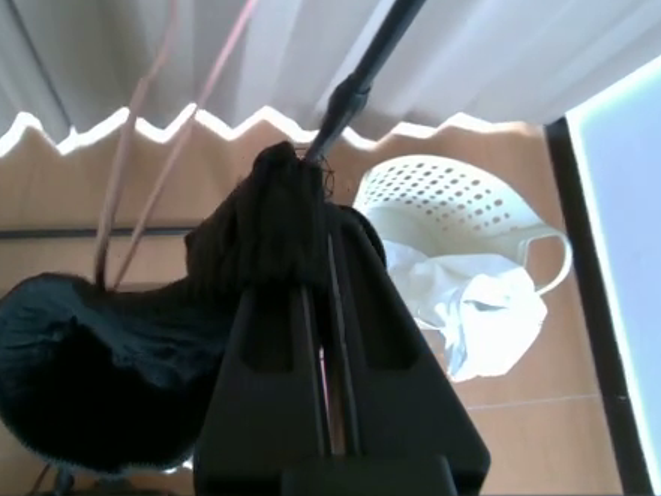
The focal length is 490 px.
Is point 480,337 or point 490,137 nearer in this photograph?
point 480,337

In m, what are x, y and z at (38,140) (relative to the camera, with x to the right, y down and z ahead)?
(-0.742, -0.275, 1.161)

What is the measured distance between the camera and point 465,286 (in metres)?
1.03

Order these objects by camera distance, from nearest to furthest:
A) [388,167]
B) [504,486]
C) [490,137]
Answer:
1. [388,167]
2. [504,486]
3. [490,137]

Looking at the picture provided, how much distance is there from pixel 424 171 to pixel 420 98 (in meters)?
0.23

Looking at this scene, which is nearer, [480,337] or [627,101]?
[480,337]

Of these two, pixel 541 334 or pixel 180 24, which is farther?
pixel 541 334

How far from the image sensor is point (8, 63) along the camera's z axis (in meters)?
0.85

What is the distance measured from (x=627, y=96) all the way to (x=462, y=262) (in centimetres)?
64.0

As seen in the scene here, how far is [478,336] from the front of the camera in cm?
98.8

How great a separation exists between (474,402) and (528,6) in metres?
0.94

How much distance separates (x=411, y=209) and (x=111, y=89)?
811mm

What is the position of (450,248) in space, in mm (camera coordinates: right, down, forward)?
(310, -1, 1330)

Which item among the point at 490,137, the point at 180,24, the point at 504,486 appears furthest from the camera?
the point at 490,137

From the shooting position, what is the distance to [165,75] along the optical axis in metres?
1.03

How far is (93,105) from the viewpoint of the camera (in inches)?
42.89

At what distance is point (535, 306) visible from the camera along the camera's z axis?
100.6cm

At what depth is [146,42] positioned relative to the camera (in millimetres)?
899

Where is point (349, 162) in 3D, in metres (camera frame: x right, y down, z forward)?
(0.052, -0.244, 1.405)

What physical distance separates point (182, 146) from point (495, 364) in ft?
2.98

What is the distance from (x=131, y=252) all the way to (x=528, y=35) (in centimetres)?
100.2

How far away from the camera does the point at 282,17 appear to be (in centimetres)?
90.7

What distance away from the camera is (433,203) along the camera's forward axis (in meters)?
1.29
